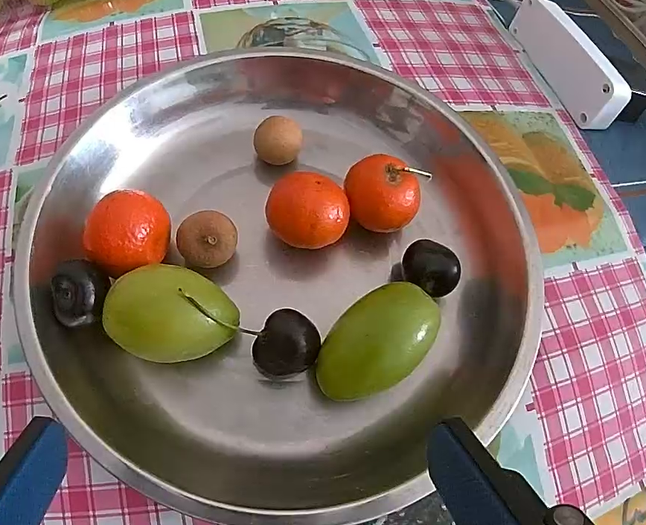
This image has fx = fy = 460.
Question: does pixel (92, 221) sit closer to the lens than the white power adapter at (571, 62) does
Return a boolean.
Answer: True

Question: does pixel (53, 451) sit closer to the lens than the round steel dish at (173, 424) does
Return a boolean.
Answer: True

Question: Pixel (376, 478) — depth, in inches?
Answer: About 6.3 inches

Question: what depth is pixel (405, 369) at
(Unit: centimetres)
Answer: About 17.5 centimetres

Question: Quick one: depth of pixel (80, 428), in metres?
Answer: About 0.140 metres

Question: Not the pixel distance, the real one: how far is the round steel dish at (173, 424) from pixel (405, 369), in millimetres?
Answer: About 98 millimetres

